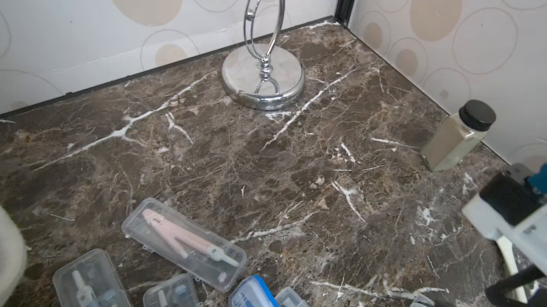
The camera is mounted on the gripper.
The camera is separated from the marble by 35.7 centimetres.
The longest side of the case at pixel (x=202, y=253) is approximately 14.0 centimetres.
